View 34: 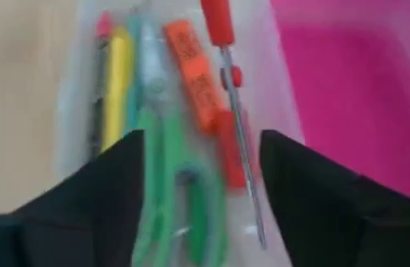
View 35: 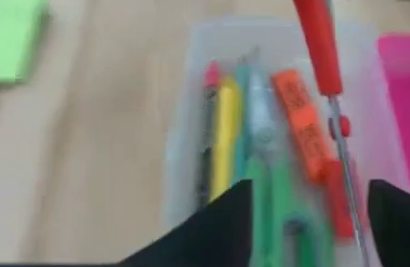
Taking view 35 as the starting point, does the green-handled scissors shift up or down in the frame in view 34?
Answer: Up
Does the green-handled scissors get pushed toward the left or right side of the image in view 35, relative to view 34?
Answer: Right
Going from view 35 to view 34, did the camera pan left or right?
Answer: Right
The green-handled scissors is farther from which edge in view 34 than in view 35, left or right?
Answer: Right
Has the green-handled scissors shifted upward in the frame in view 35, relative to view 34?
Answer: No
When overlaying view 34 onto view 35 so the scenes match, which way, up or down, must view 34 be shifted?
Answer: Down
